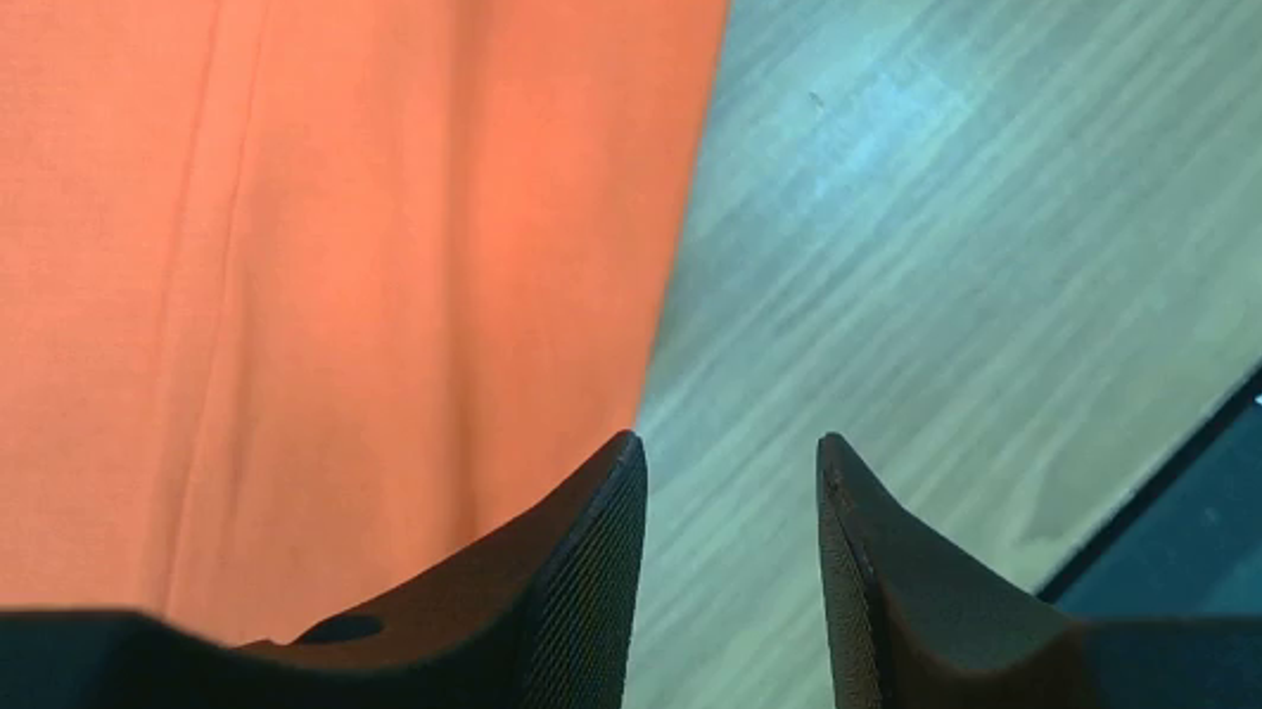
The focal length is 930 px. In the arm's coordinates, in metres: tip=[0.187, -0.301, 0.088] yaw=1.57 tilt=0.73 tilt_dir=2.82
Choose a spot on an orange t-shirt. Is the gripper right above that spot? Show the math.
Orange t-shirt: pixel (361, 32)
Where the gripper would land: (656, 363)
Gap right in the picture ≈ -0.058 m
Gap up in the picture ≈ 0.072 m
Picture right, in the arm's axes = (cos(yaw), sin(yaw)) = (cos(1.57), sin(1.57)) = (0.001, 1.000)
Picture up, in the arm's axes = (-sin(yaw), cos(yaw)) = (-1.000, 0.001)
Move = gap right · picture right + gap up · picture up = -0.058 · (0.001, 1.000) + 0.072 · (-1.000, 0.001) = (-0.072, -0.058) m
New position = tip + move = (0.187, -0.301) + (-0.072, -0.058) = (0.115, -0.359) m
Distance to move = √((-0.072)² + (-0.058)²) = 0.092 m
Lined up (within 0.02 m)? 0.092 ≥ 0.02, so no
